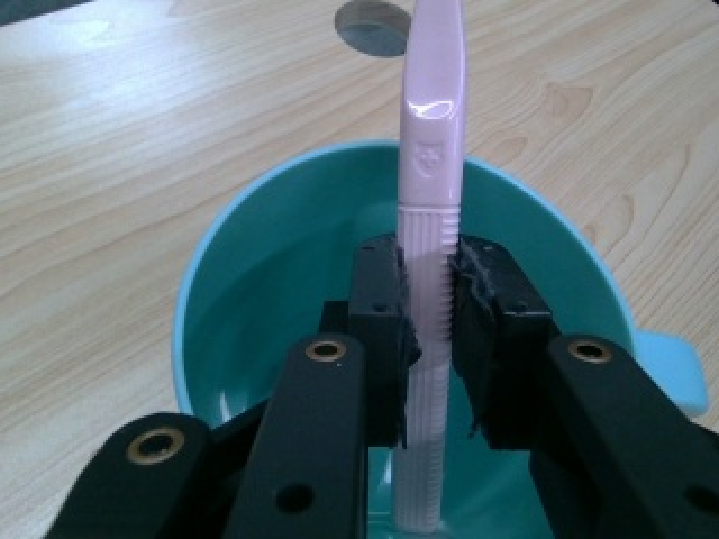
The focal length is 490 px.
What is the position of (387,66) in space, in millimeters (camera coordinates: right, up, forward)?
(16, 111, 265)

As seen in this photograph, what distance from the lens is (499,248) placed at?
97 mm

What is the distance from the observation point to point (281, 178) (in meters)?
0.103

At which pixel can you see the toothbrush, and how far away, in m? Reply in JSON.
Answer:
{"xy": [430, 225], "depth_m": 0.092}

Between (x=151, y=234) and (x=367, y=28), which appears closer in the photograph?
(x=151, y=234)

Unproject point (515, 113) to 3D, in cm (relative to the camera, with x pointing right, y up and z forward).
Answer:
(8.6, 8.6, 26.3)

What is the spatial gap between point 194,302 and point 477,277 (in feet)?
0.176

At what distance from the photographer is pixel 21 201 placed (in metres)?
0.197

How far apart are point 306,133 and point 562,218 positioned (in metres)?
0.158

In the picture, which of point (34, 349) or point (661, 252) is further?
point (661, 252)

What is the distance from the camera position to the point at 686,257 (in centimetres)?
23.6

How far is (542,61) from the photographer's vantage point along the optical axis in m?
0.288

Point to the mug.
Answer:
(241, 315)

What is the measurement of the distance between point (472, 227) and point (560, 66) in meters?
0.235

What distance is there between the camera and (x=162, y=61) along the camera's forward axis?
0.790 feet

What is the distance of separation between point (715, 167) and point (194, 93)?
28.6cm

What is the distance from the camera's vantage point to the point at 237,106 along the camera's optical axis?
0.235m

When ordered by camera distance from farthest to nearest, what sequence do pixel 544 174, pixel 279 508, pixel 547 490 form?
1. pixel 544 174
2. pixel 547 490
3. pixel 279 508

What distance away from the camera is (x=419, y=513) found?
11.0 cm
